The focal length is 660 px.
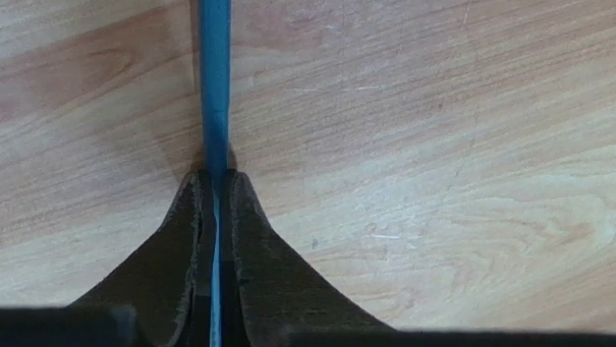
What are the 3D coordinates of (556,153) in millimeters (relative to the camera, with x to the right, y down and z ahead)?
(60, -6, 172)

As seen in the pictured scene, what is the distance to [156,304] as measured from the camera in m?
0.077

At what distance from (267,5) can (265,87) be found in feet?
0.062

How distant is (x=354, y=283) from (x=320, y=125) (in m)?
0.055

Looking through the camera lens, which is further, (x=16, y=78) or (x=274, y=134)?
(x=274, y=134)

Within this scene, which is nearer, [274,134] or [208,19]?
[208,19]

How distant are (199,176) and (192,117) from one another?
0.013 m

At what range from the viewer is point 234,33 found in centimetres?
12.9

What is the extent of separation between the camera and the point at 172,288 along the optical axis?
8.3cm

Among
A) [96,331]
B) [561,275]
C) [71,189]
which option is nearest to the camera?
[96,331]

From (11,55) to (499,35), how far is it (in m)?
0.101

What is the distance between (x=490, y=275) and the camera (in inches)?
7.73

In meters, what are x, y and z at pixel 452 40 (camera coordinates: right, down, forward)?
(0.030, -0.028, 0.143)

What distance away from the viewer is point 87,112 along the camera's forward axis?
0.435 ft

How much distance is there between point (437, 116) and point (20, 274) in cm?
10.6

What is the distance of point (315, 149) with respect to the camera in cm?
15.3

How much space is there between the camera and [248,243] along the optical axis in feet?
0.328

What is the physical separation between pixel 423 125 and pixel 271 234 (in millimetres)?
63

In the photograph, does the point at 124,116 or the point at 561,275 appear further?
the point at 561,275

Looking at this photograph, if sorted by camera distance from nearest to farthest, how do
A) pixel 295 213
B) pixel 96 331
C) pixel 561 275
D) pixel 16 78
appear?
pixel 96 331
pixel 16 78
pixel 295 213
pixel 561 275

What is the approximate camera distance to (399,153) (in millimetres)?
160

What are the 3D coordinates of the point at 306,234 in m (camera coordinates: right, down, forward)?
(-0.001, 0.015, 0.170)

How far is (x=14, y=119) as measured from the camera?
0.425ft
